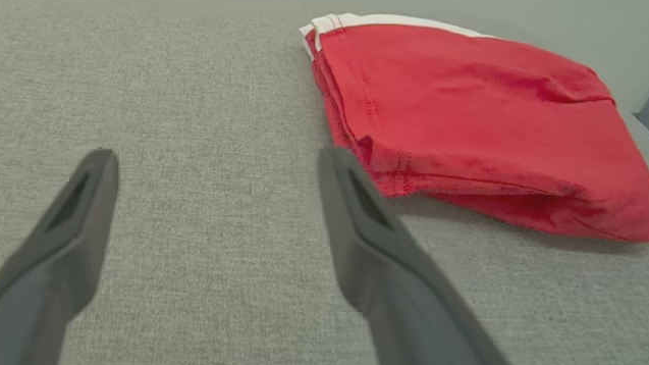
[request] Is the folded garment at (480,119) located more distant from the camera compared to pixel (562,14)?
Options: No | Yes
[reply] No
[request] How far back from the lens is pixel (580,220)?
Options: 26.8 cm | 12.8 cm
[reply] 26.8 cm
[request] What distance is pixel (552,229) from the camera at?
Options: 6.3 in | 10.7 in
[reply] 10.7 in
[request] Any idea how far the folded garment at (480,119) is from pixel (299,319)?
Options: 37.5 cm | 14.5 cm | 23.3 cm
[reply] 14.5 cm
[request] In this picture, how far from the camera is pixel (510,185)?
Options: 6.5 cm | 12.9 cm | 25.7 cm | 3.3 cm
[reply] 25.7 cm
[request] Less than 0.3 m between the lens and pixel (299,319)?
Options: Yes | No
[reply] Yes
